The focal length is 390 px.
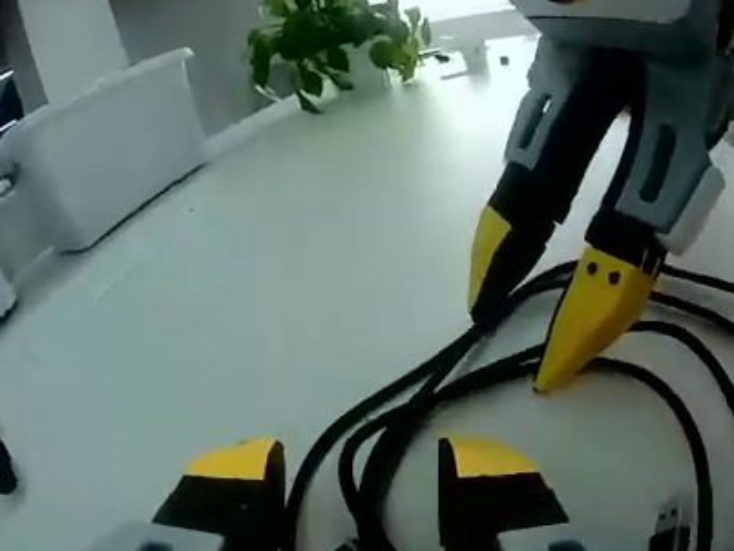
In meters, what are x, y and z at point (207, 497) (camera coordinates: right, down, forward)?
(-0.038, 0.054, 0.077)

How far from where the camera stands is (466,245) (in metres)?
0.224

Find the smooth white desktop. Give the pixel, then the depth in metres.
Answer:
(241, 267), 0.286 metres

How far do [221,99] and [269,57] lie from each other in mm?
2542

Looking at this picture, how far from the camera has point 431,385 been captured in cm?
14.7

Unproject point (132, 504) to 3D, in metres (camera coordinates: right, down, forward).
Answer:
(-0.108, 0.108, 0.132)

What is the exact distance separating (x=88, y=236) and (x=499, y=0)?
7.071 ft

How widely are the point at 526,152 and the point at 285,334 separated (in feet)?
0.493

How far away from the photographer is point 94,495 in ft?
0.451

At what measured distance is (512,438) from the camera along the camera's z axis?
122mm

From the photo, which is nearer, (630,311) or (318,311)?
(630,311)

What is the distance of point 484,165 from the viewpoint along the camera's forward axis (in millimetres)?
311

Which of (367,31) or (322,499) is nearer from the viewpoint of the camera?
(322,499)

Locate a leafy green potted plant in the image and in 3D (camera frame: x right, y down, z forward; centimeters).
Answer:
(324, 30), at (-8.6, -49.3, 66.4)

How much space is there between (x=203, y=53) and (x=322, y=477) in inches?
134.25

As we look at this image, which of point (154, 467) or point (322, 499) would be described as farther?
point (154, 467)

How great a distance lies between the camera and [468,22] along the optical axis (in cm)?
165.7

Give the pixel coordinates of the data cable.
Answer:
(705,477)

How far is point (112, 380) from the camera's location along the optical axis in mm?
214

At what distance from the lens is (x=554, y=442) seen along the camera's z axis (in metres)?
0.114
